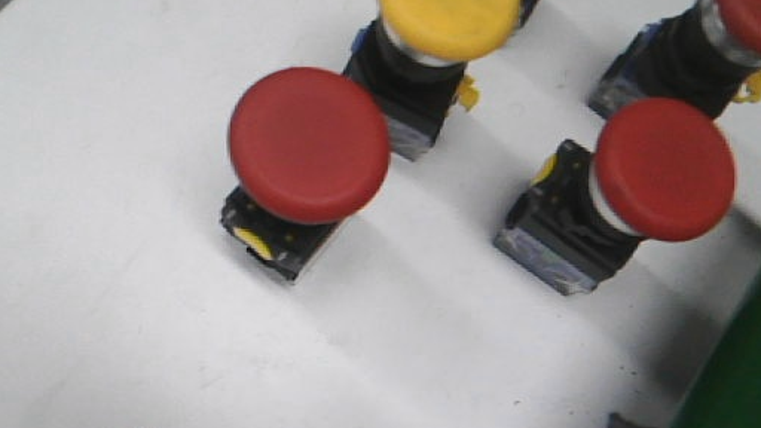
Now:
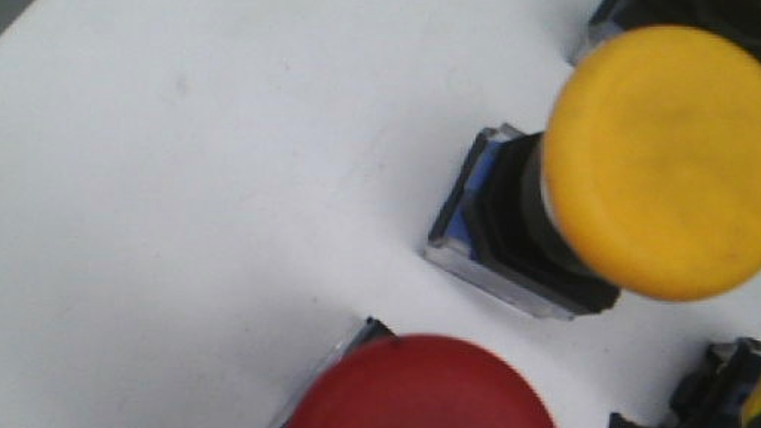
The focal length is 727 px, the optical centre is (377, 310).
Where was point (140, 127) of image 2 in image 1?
[136, 31]
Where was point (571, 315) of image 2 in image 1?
[426, 142]
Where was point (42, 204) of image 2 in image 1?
[70, 79]
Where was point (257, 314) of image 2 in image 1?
[217, 154]
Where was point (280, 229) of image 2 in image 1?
[232, 100]
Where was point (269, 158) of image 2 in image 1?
[224, 53]
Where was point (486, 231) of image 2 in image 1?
[362, 72]
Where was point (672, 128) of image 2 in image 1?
out of view
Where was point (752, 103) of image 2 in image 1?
out of view
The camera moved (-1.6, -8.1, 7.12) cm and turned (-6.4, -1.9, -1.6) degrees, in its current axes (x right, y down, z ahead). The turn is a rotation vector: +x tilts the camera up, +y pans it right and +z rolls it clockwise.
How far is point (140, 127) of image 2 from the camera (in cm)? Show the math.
Match in image 1: (136, 31)
Lens distortion: small
Without the rotation = (136, 31) rotated by (6.4, 1.9, 1.6) degrees = (160, -70)
Disparity in y = -70 - 127 = -197 px
Pixels from centre = -70 - 310 = -380 px
Depth = (focal length * move down - pixels from centre * move ahead) / disparity = (727 * (-8.1) - (-380) * 7.12) / (-197) = (-5888.7 - (-2705.6)) / (-197) = -3183.1 / (-197) = 16.2 cm
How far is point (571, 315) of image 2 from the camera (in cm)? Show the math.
Match in image 1: (426, 142)
Lens distortion: small
Without the rotation = (426, 142) rotated by (6.4, 1.9, 1.6) degrees = (458, 55)
Disparity in y = 55 - 315 = -260 px
Pixels from centre = 55 - 310 = -255 px
Depth = (focal length * move down - pixels from centre * move ahead) / disparity = (727 * (-8.1) - (-255) * 7.12) / (-260) = (-5888.7 - (-1815.6)) / (-260) = -4073.1 / (-260) = 15.7 cm
